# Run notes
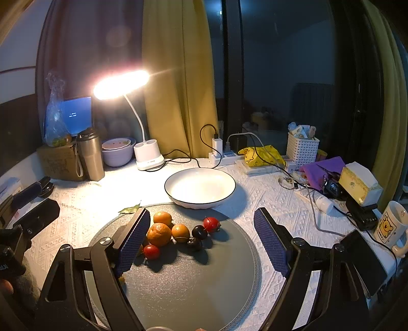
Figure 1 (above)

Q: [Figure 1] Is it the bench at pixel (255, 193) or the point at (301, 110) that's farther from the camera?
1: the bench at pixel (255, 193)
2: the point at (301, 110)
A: 2: the point at (301, 110)
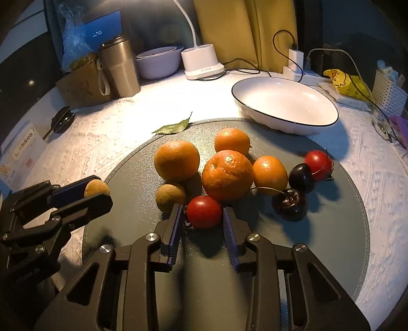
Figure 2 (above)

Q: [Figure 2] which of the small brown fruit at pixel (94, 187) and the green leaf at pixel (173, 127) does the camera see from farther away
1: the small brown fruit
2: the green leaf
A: 2: the green leaf
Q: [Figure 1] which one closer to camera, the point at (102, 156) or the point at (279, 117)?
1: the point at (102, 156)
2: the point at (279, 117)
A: 1: the point at (102, 156)
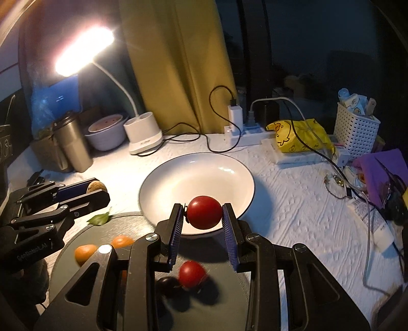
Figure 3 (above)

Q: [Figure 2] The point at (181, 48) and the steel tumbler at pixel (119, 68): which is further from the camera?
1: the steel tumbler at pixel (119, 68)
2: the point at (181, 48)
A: 2: the point at (181, 48)
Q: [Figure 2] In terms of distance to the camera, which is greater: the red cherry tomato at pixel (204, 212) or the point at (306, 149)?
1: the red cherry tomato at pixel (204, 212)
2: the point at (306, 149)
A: 2: the point at (306, 149)
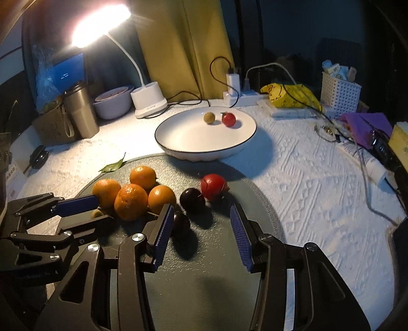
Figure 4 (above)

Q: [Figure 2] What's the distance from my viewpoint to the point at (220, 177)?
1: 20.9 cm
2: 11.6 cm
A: 2: 11.6 cm
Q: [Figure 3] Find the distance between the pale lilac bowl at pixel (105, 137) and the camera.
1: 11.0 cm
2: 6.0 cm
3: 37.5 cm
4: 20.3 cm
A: 3: 37.5 cm
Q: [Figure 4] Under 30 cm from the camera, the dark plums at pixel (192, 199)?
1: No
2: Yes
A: 2: Yes
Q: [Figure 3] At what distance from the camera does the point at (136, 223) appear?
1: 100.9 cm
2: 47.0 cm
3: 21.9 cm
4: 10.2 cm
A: 3: 21.9 cm
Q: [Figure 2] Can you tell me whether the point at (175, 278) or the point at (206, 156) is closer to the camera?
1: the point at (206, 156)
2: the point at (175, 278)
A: 2: the point at (175, 278)
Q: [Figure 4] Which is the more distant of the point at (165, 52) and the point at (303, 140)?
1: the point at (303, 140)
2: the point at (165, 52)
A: 2: the point at (165, 52)
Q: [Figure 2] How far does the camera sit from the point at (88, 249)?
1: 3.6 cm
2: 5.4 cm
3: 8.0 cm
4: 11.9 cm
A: 4: 11.9 cm
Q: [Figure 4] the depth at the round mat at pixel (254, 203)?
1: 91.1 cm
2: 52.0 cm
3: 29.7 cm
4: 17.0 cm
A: 4: 17.0 cm
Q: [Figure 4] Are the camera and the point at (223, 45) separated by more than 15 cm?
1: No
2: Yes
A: 2: Yes
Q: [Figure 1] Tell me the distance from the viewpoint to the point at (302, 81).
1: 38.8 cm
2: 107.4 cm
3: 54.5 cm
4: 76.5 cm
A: 3: 54.5 cm
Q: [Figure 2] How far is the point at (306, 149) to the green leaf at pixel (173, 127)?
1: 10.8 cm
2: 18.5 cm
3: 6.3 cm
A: 2: 18.5 cm
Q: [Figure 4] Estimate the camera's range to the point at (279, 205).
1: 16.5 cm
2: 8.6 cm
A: 1: 16.5 cm
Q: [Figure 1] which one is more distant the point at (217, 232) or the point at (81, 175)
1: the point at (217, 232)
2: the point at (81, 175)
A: 2: the point at (81, 175)
